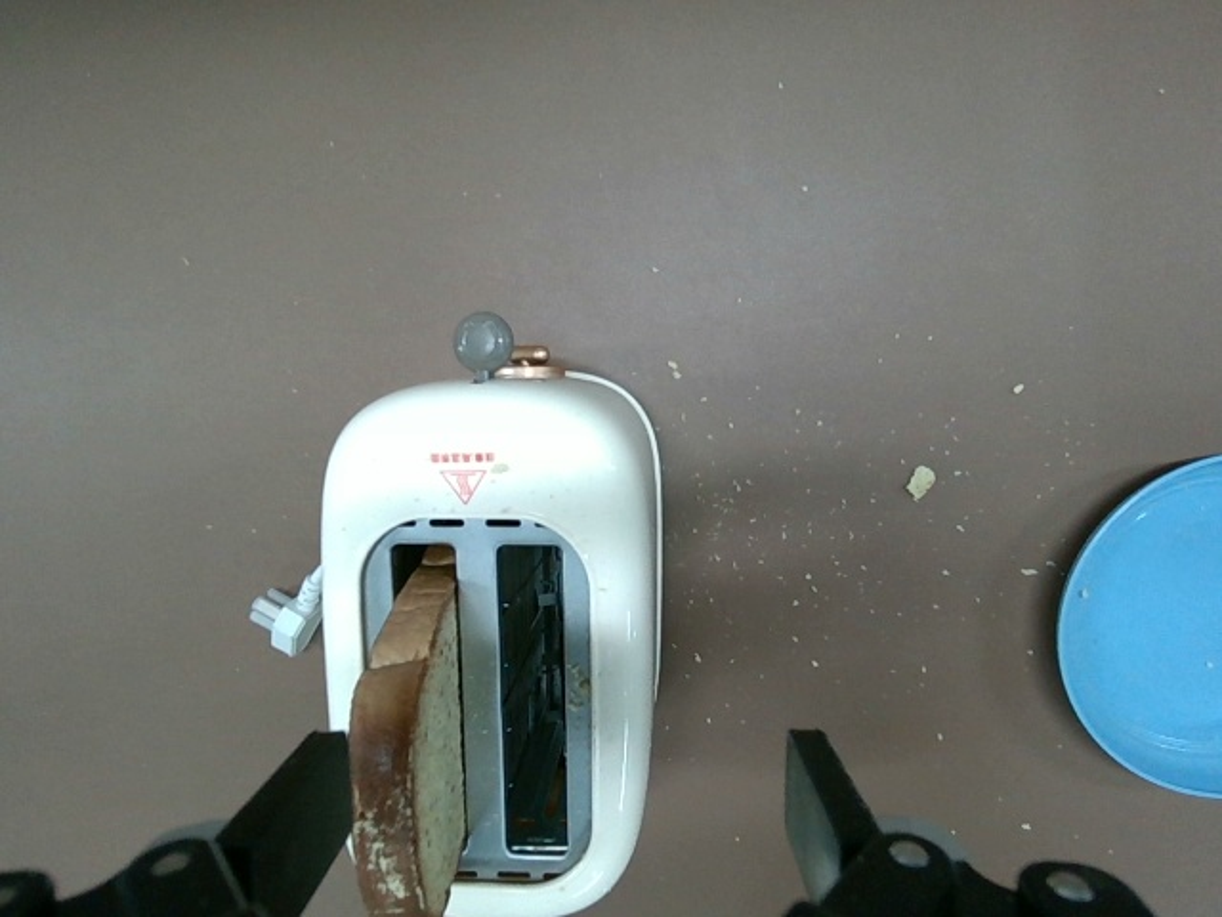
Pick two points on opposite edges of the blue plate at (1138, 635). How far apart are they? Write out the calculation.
Real size ~ 16.6 cm
Edge pixels: (1139, 491), (1139, 774)
Size in the image = 774 - 491 = 283 px
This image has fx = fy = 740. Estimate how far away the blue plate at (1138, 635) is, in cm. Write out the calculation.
Depth = focal length * real size / size in the image = 740 * 16.6 / 283 = 43.4 cm
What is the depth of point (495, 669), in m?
0.292
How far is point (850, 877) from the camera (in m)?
0.101
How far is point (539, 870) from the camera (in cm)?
30.1
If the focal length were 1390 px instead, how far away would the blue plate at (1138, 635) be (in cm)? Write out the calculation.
Depth = focal length * real size / size in the image = 1390 * 16.6 / 283 = 81.5 cm
